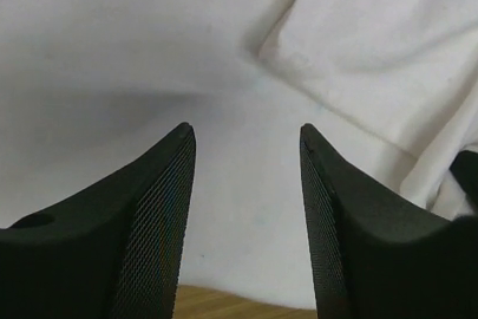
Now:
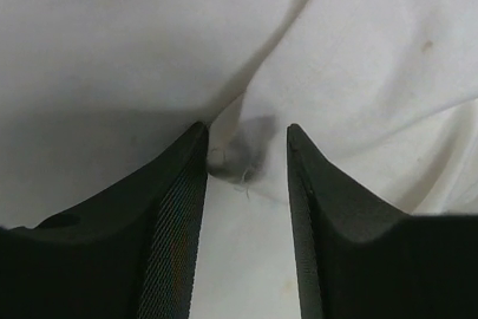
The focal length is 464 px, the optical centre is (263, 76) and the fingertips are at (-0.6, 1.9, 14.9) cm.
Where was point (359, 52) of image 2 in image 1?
out of view
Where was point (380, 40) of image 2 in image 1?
out of view
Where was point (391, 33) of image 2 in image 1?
out of view
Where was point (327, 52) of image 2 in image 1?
out of view
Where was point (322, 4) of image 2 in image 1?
out of view
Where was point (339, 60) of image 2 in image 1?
out of view
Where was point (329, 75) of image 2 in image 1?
out of view
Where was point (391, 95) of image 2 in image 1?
[426, 8]
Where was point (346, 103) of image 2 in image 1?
[386, 13]
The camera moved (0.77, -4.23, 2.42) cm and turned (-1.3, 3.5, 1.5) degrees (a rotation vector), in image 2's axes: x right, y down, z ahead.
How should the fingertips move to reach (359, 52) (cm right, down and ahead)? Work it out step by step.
Match in image 1: out of view, so can't triangulate
Depth ≈ 16.4 cm
Right of the camera = (x − centre x) × depth / focal length = (359 − 263) × 16.4 / 464 = 3.4 cm
Down from the camera = (y − centre y) × depth / focal length = (52 − 76) × 16.4 / 464 = -0.8 cm
From the fingertips = (right, down, depth) − fingertips = (3.4, -0.8, 16.4) − (-0.6, 1.9, 14.9) = (4.0, -2.7, 1.5) cm
Is that point where the fingertips would close? no
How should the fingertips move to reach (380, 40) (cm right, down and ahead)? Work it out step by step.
Match in image 1: out of view, so can't triangulate
Depth ≈ 16.7 cm
Right of the camera = (x − centre x) × depth / focal length = (380 − 263) × 16.7 / 464 = 4.2 cm
Down from the camera = (y − centre y) × depth / focal length = (40 − 76) × 16.7 / 464 = -1.3 cm
From the fingertips = (right, down, depth) − fingertips = (4.2, -1.3, 16.7) − (-0.6, 1.9, 14.9) = (4.8, -3.2, 1.8) cm
Is that point where the fingertips would close? no
